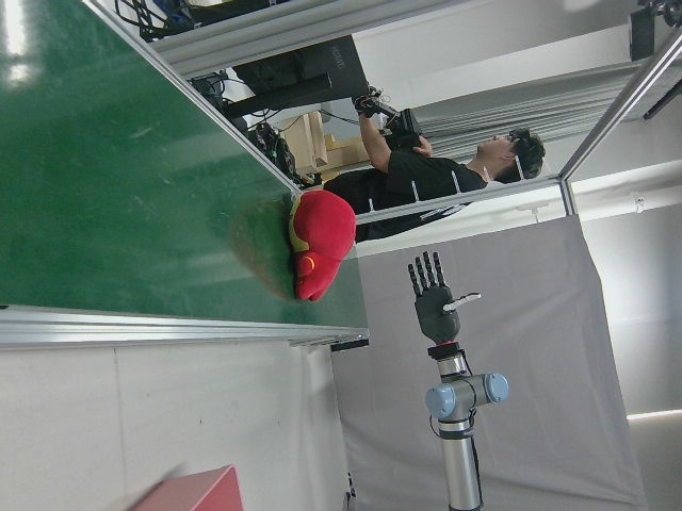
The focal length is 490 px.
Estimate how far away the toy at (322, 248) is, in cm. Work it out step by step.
True span ≈ 18.9 cm
Opposite edges: (322, 191), (322, 296)
Span in pixels = 296 - 191 = 105 px
Depth = focal length · true span / span in pixels = 490 · 18.9 / 105 = 88.2 cm
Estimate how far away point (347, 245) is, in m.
0.90
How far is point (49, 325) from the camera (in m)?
0.29
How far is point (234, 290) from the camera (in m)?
0.57
